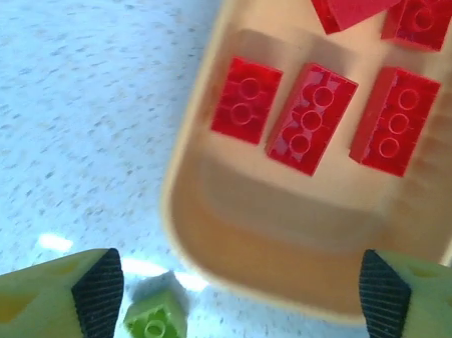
Which half of the photo, left or right, would you crop off to keep the green lego at 156,320?
=> right
Which way, left or right, would I slide the gripper in a photo edit to move it toward the red studded plastic brick at 401,98?
=> right
If a zoomed-in crop is centered on the green lego at 156,320 and I want it on the red studded plastic brick at 401,98 instead, which way do I slide the crop, right or left?
=> right
